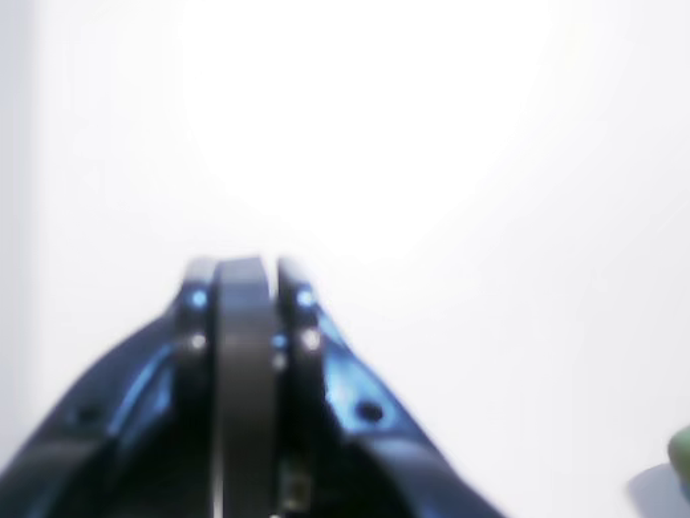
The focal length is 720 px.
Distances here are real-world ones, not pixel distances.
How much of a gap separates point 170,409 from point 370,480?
27 millimetres

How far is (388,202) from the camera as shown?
28.9 centimetres

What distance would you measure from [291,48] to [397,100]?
0.207 ft

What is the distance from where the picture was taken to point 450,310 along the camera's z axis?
0.841 feet

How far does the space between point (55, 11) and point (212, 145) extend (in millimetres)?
152

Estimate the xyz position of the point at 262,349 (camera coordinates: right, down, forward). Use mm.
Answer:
(-11, 12, 95)

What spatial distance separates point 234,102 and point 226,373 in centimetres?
25.6

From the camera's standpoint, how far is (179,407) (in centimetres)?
8.9

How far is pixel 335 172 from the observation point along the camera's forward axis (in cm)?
30.1

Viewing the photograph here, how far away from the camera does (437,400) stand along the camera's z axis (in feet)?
0.774

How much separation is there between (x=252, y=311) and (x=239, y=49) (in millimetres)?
279

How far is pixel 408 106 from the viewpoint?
1.053ft

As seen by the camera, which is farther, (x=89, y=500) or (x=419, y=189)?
(x=419, y=189)

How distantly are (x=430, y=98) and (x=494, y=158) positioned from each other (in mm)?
43

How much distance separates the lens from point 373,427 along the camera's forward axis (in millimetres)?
82

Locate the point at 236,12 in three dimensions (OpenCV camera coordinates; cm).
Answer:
(-5.6, -12.2, 37.3)

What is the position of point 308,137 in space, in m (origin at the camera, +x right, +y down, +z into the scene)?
(-0.017, -0.051, 0.314)

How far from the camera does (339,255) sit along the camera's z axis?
0.901ft

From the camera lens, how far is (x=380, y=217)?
0.284 meters
